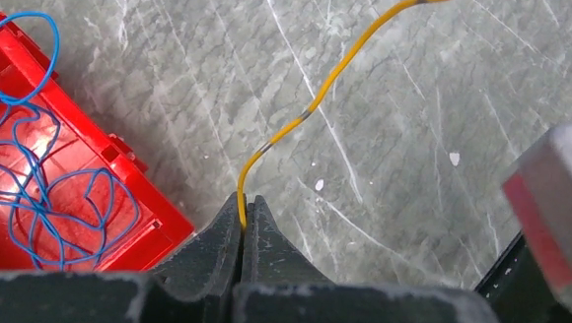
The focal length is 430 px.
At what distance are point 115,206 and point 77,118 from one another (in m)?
0.085

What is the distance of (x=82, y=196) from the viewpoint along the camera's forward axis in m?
0.274

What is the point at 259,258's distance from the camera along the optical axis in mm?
88

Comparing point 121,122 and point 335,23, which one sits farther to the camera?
point 335,23

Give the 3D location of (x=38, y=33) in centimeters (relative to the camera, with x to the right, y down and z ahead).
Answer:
(-17.3, -8.9, 28.7)

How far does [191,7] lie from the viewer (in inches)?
12.11

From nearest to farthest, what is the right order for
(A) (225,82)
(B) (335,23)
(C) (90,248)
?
(C) (90,248), (A) (225,82), (B) (335,23)

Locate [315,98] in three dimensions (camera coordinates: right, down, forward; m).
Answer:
(0.020, -0.044, 0.300)

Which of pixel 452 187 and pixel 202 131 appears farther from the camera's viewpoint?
pixel 452 187

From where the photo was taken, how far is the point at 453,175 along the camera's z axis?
1.061ft

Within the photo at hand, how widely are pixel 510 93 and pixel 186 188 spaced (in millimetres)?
260

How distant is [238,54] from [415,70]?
0.136 meters

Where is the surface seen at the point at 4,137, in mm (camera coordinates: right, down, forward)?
(-186, -16, 270)

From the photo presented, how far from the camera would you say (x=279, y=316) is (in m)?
0.032

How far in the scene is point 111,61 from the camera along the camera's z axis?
0.293 meters

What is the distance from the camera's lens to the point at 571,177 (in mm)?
102

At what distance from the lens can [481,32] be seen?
1.128 ft

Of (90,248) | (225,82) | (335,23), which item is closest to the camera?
(90,248)

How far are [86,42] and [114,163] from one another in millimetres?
131

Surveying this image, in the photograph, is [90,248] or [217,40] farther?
[217,40]

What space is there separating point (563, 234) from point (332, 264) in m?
0.204

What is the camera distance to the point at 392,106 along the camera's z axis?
323 millimetres

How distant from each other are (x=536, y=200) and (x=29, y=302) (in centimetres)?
11.9
